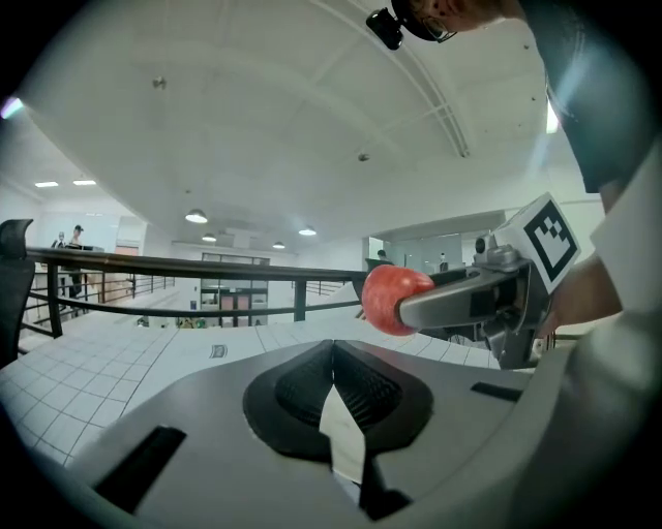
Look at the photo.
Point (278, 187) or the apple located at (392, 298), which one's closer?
apple located at (392, 298)

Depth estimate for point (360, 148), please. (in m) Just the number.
2.76

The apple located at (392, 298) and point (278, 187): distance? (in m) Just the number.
4.70

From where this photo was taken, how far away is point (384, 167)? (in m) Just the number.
3.32

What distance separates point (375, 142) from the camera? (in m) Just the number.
2.52

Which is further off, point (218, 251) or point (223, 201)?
point (218, 251)

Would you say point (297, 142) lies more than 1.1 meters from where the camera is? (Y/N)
Y

